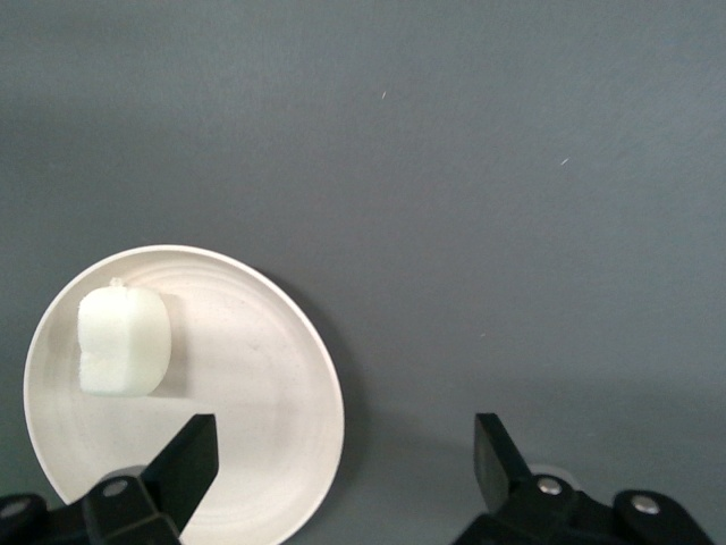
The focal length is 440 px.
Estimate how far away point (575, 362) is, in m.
0.260
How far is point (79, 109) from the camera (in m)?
0.270
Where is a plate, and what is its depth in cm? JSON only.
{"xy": [251, 363], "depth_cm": 27.3}
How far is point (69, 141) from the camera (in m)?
0.273
